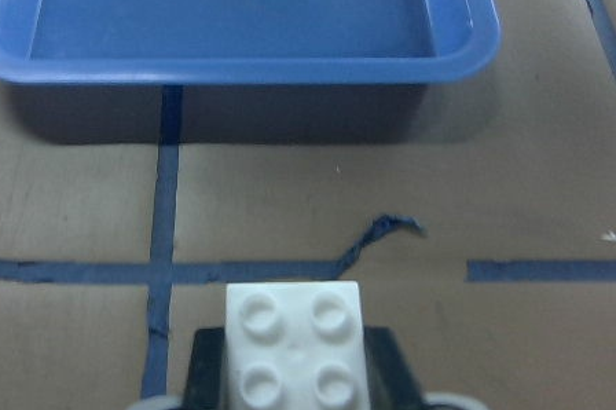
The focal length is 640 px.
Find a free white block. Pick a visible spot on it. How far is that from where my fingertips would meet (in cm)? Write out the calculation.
Where the fingertips would meet: pixel (293, 368), depth ≈ 16.0 cm
Free white block: pixel (293, 333), depth ≈ 14.7 cm
Forward = object depth - fingertip depth = 14.7 - 16.0 = -1.3 cm
Right of the fingertips ≈ -0.1 cm
Down from the fingertips ≈ -1.2 cm
Distance = √(forward² + right² + down²) = √((-1.3)² + (-0.1)² + (-1.2)²) = 1.8 cm
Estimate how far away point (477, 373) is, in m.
0.259
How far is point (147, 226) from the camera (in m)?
0.292
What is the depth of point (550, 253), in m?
0.285
